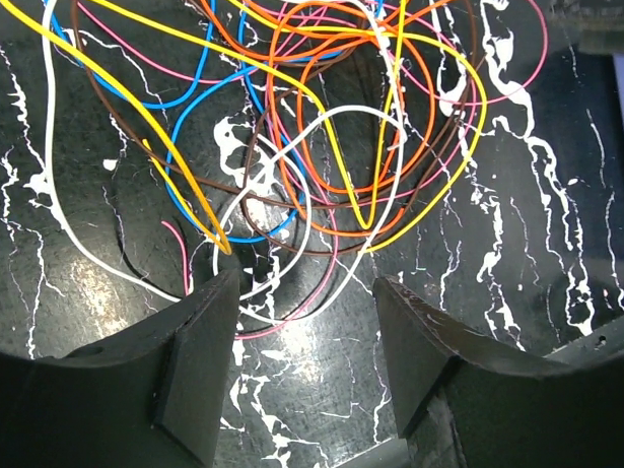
Depth to point (x=227, y=335), please. Tell me briefly. Point (x=227, y=335) sits about 12.7 cm away.
how far away is point (x=569, y=224) from the camera in this shot
Tell me briefly. About 26.1 cm.
Would you say point (x=148, y=355) is behind point (x=384, y=197), depth-wise, from the camera's view? No
Please determine whether point (x=175, y=293) is closer to the camera than point (x=129, y=452). No
Along the viewing direction, how far away is point (x=369, y=133)? Tell me briefly. That's 21.9 cm.
distance from point (x=384, y=197) to point (x=129, y=452)? Tell me briefly. Around 18.3 cm, point to point.
